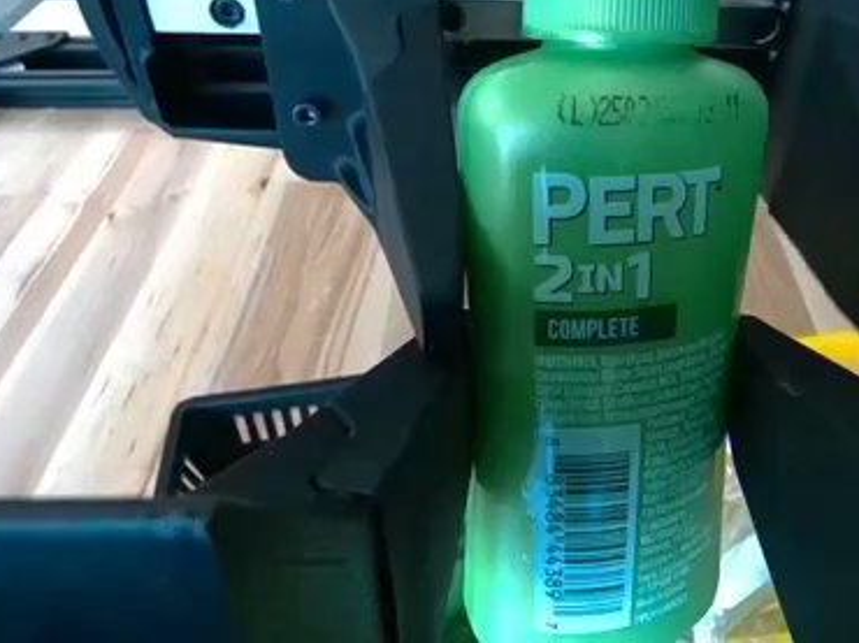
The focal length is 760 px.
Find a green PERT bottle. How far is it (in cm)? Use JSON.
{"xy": [611, 121], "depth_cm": 7.9}
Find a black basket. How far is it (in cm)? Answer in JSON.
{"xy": [226, 423], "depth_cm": 28.7}
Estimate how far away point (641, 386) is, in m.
0.088
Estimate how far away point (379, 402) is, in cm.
7.7
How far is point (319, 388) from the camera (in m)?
0.289
